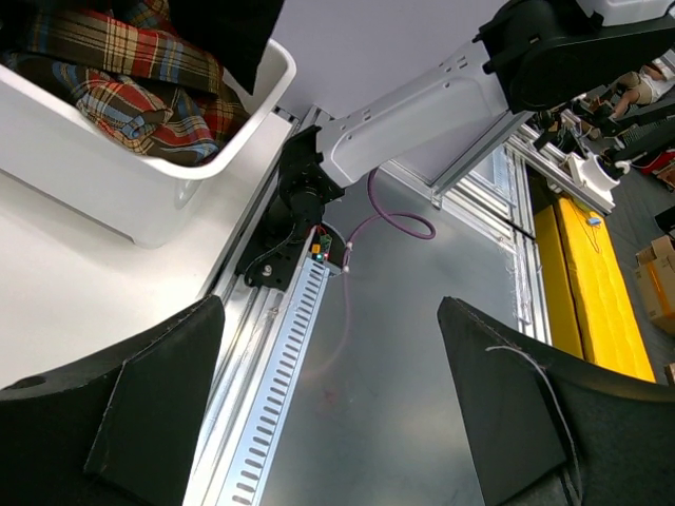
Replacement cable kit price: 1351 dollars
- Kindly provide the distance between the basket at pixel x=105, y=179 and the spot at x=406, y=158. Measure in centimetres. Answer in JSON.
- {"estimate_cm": 57.3}
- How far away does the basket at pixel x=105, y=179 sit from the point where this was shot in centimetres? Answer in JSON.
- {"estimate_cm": 36.0}
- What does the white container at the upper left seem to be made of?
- Plastic
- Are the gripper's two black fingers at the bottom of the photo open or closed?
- Open
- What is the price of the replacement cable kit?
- 1351 dollars
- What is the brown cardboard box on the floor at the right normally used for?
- It is normally used for storing or shipping things.
